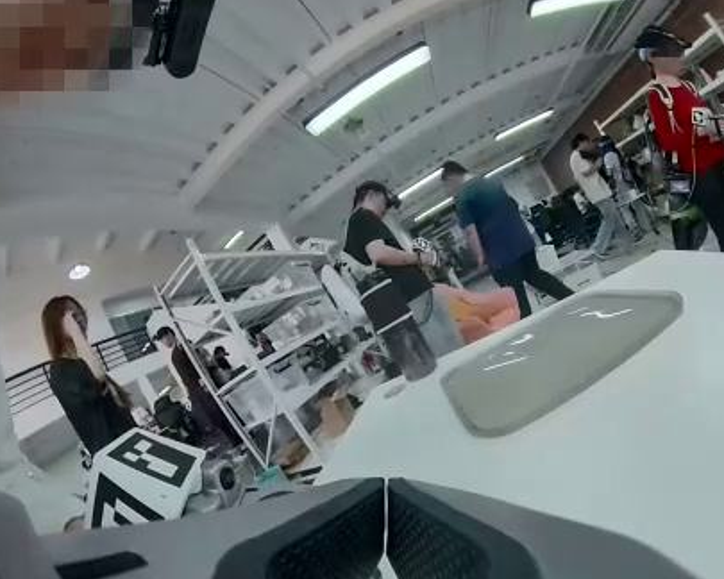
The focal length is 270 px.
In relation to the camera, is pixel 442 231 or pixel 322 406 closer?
pixel 322 406

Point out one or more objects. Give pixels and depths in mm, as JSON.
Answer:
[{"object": "tray", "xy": [562, 358], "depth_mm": 306}]

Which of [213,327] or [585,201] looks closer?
[213,327]

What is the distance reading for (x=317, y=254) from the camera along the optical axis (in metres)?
3.248

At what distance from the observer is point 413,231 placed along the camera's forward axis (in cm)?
499.6

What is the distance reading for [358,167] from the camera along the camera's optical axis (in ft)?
12.952

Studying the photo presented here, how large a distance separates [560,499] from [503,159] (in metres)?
6.669

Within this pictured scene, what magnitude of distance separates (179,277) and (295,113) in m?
1.865

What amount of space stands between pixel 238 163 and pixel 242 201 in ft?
2.321

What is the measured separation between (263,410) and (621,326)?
2.168m

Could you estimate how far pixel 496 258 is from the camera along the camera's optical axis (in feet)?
6.430

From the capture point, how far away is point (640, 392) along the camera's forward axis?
0.169 meters

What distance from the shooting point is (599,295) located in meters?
0.411

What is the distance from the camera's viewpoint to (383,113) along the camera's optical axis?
3.177m

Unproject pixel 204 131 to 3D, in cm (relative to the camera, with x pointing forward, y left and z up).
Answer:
(209.1, 132.8, 137.7)

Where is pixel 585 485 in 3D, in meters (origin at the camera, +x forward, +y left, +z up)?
(0.129, -0.169, -0.141)

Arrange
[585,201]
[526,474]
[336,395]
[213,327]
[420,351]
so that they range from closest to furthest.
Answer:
[526,474]
[420,351]
[213,327]
[336,395]
[585,201]

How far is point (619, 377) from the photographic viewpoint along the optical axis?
0.679ft
